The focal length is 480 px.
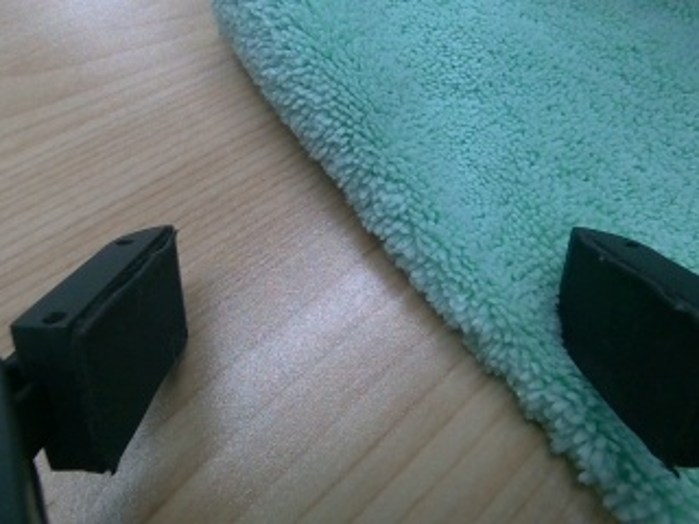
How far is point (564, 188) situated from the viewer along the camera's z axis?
104 millimetres

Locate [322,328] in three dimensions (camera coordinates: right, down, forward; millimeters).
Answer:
(-6, 14, 102)

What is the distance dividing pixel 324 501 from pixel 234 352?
0.034 metres

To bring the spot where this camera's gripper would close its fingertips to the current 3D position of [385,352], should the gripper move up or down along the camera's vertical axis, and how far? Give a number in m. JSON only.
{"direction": "down", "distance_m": 0.017}

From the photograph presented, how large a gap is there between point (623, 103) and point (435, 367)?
0.080 meters

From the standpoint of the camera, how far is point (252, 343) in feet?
0.327

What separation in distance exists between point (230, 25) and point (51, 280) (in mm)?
75

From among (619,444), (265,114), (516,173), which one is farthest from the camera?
(265,114)

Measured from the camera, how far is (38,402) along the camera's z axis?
0.062m

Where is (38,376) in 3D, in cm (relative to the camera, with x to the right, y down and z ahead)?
(-4.1, 1.5, 6.2)

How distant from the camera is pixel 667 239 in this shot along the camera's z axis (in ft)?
0.329

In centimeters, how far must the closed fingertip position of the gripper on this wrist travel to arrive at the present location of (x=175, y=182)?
5.5

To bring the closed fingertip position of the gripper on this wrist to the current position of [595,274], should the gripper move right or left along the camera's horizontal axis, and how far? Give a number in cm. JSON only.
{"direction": "right", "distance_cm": 3.4}

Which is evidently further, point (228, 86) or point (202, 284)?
point (228, 86)

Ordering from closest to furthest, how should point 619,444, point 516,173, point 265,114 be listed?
point 619,444 → point 516,173 → point 265,114

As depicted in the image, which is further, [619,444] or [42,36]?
[42,36]

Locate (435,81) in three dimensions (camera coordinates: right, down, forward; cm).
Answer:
(2.0, -4.3, 11.3)

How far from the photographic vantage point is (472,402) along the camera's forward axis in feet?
0.317

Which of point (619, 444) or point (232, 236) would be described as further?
point (232, 236)

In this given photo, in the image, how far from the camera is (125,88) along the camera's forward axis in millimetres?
128

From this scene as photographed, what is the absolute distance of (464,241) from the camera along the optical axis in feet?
0.311

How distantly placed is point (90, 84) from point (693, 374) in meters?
0.148

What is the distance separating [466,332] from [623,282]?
29 mm

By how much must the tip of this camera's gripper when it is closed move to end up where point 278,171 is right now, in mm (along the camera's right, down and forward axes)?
(-26, -25, 7)

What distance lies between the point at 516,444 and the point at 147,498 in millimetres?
71

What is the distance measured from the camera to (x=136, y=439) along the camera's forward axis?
0.297ft

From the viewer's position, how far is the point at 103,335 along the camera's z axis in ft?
0.214
